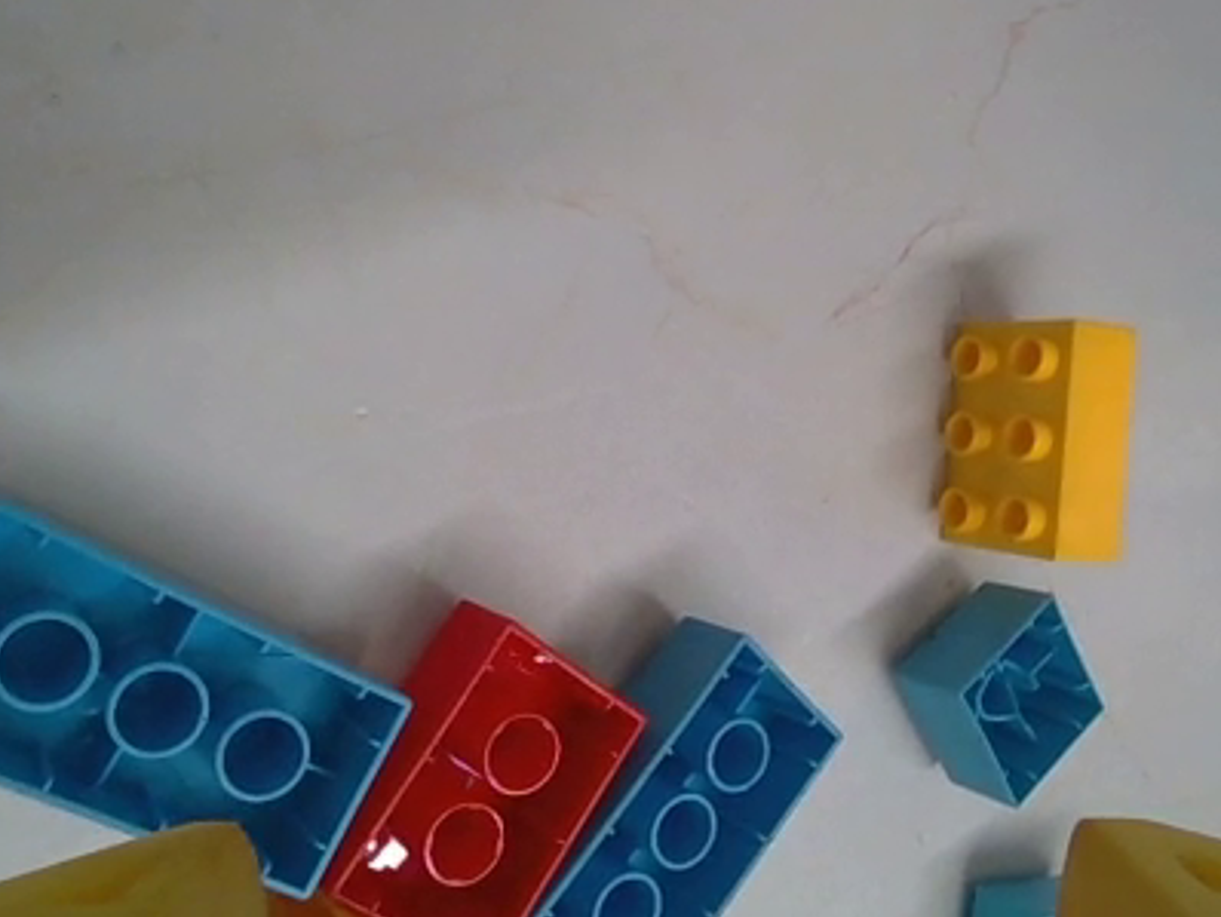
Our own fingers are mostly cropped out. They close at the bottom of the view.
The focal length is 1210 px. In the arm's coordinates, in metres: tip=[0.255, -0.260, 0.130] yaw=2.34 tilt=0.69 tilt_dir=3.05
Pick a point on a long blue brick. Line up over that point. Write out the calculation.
Long blue brick: pixel (133, 703)
Spot straight below the gripper: (317, 675)
Gap right in the picture ≈ -0.025 m
Gap up in the picture ≈ -0.001 m
Picture right, in the arm's axes = (cos(yaw), sin(yaw)) = (cos(2.34), sin(2.34)) = (-0.696, 0.718)
Picture up, in the arm's axes = (-sin(yaw), cos(yaw)) = (-0.718, -0.696)
Move = gap right × picture right + gap up × picture up = -0.025 × (-0.696, 0.718) + (-0.001) × (-0.718, -0.696) = (0.018, -0.017) m
Target = tip + move = (0.255, -0.260) + (0.018, -0.017) = (0.273, -0.277) m
Distance to move = √(0.018² + (-0.017)²) = 0.025 m
Already lined up (within 0.02 m)? 0.025 ≥ 0.02, so no
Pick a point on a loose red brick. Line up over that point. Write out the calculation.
Loose red brick: pixel (489, 780)
Spot straight below the gripper: (317, 675)
Gap right in the picture ≈ 0.026 m
Gap up in the picture ≈ -0.019 m
Picture right, in the arm's axes = (cos(yaw), sin(yaw)) = (cos(2.34), sin(2.34)) = (-0.696, 0.718)
Picture up, in the arm's axes = (-sin(yaw), cos(yaw)) = (-0.718, -0.696)
Move = gap right × picture right + gap up × picture up = 0.026 × (-0.696, 0.718) + (-0.019) × (-0.718, -0.696) = (-0.004, 0.032) m
Target = tip + move = (0.255, -0.260) + (-0.004, 0.032) = (0.251, -0.228) m
Distance to move = √((-0.004)² + 0.032²) = 0.032 m
Already lined up (within 0.02 m)? 0.032 ≥ 0.02, so no
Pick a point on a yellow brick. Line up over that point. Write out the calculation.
Yellow brick: pixel (1035, 433)
Spot straight below the gripper: (317, 675)
Gap right in the picture ≈ 0.140 m
Gap up in the picture ≈ 0.031 m
Picture right, in the arm's axes = (cos(yaw), sin(yaw)) = (cos(2.34), sin(2.34)) = (-0.696, 0.718)
Picture up, in the arm's axes = (-sin(yaw), cos(yaw)) = (-0.718, -0.696)
Move = gap right × picture right + gap up × picture up = 0.140 × (-0.696, 0.718) + 0.031 × (-0.718, -0.696) = (-0.120, 0.079) m
Target = tip + move = (0.255, -0.260) + (-0.120, 0.079) = (0.135, -0.181) m
Distance to move = √((-0.120)² + 0.079²) = 0.144 m
Already lined up (within 0.02 m)? 0.144 ≥ 0.02, so no
